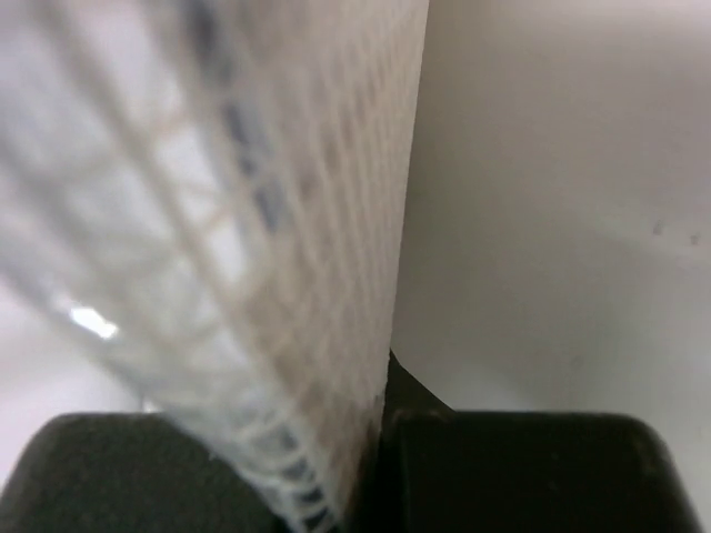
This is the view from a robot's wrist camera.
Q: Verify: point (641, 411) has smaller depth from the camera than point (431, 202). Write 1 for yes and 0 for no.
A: 1
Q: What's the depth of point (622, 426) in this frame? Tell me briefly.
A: 34 mm from the camera.
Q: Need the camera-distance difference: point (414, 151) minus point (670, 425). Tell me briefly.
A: 61 mm farther.
